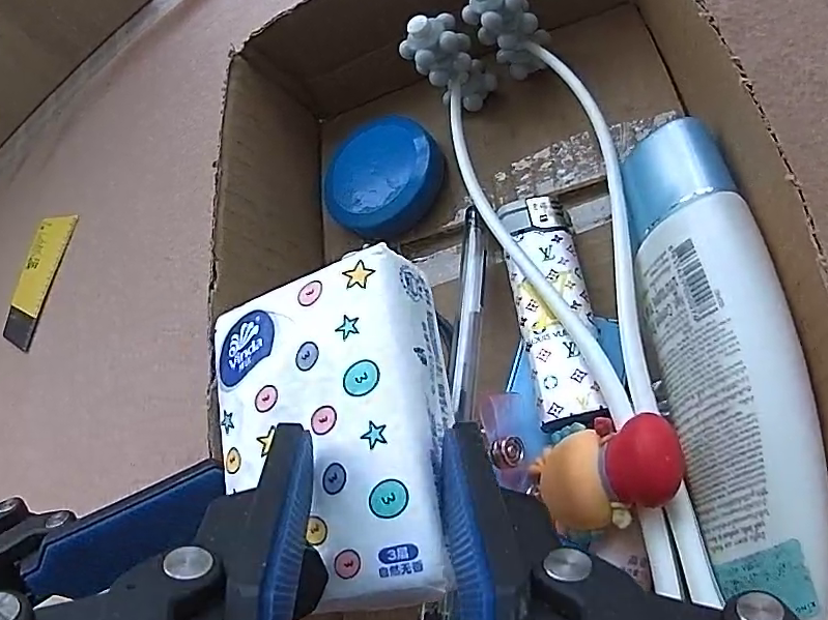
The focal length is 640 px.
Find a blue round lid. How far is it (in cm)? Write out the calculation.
Pixel: (384, 174)
Endpoints: (353, 231), (416, 121)
Size in the image = √((416 − 353)² + (231 − 121)²) = 127 px
Physical size ≈ 4.9 cm
Depth = focal length × physical size / size in the image = 640 × 4.9 / 127 = 24.7 cm
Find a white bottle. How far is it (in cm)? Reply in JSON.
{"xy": [721, 345], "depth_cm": 13.8}
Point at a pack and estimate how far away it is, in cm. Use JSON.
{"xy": [337, 376], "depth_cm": 12.9}
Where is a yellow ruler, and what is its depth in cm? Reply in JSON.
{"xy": [36, 284], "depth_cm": 40.3}
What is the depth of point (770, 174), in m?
0.14
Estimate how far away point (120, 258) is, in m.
0.36
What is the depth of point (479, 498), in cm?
9.5
